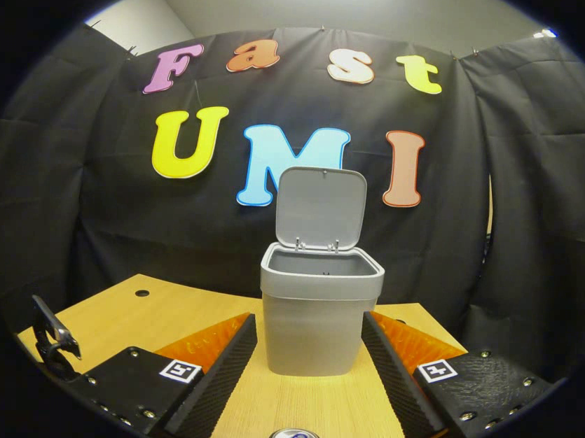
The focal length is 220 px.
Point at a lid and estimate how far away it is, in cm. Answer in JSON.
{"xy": [321, 194], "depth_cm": 46.6}
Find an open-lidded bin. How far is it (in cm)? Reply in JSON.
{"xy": [315, 309], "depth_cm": 31.0}
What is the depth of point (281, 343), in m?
0.329
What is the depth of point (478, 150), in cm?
62.5
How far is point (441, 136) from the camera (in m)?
0.687
